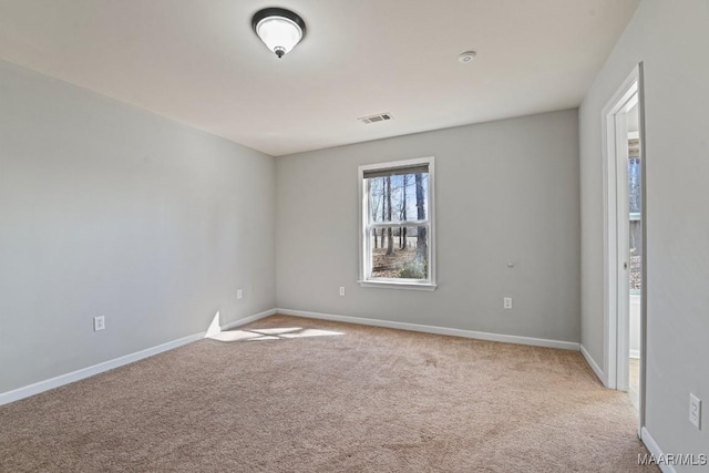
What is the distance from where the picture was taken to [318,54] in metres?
2.29

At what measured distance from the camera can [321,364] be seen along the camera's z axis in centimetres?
301

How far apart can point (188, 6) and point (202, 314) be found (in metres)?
3.12

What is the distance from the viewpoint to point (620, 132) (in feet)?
7.79

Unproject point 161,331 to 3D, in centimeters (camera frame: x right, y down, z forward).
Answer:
(-200, 99, 339)

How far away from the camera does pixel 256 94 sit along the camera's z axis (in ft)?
9.54

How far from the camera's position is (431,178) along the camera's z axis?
3.95 metres

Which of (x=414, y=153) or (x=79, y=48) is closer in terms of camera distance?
(x=79, y=48)

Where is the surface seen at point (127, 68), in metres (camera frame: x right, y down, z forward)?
(-1.69, -1.26, 2.45)

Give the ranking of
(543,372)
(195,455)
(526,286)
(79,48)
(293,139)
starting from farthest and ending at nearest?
(293,139), (526,286), (543,372), (79,48), (195,455)

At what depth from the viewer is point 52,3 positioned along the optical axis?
69.9 inches

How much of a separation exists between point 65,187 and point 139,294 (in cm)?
112

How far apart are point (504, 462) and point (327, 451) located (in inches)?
36.5

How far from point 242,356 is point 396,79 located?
2920mm

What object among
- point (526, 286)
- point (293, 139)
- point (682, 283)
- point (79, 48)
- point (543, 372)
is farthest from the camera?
point (293, 139)

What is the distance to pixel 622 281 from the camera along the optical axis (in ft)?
7.78

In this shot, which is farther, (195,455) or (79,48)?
(79,48)

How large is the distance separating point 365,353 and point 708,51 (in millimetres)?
3037

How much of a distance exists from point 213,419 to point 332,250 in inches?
108

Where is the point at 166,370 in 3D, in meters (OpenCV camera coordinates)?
(-1.67, 1.19, 2.91)

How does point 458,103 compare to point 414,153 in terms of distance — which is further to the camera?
point 414,153

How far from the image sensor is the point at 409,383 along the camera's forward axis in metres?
2.61

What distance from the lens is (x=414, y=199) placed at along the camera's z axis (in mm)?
4156
